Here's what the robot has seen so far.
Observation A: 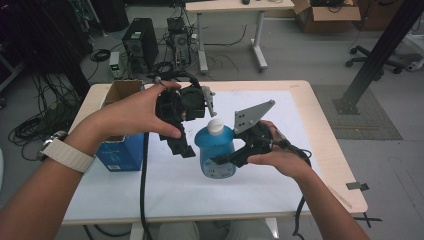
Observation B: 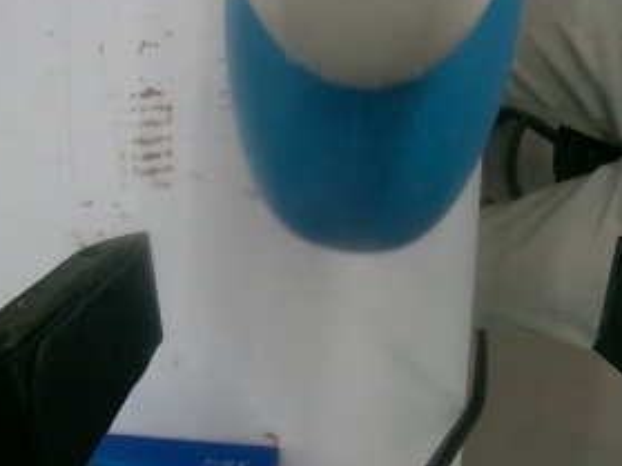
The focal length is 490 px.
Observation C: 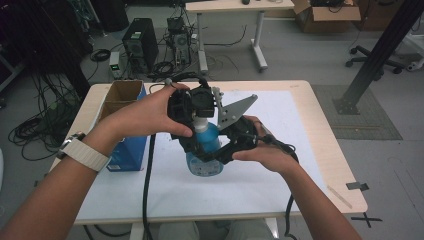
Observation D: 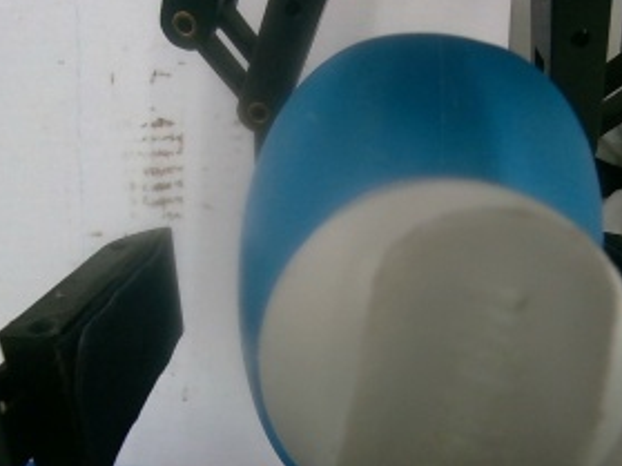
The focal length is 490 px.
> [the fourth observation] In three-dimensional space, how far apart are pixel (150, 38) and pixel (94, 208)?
Approximately 5.0 in.
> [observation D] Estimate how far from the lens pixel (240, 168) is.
About 13.6 in from the camera.
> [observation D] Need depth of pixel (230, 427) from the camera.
Roughly 14.3 in.
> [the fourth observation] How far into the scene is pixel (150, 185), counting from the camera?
That's 13.9 in.
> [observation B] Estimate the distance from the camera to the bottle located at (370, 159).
About 3.0 in.
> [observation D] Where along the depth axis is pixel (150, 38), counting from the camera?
Its depth is about 13.5 in.
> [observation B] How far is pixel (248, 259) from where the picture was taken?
About 14.1 in from the camera.
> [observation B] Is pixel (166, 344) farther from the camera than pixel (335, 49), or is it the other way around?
Pixel (166, 344) is deeper.
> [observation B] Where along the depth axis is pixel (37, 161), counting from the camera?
About 14.5 in.
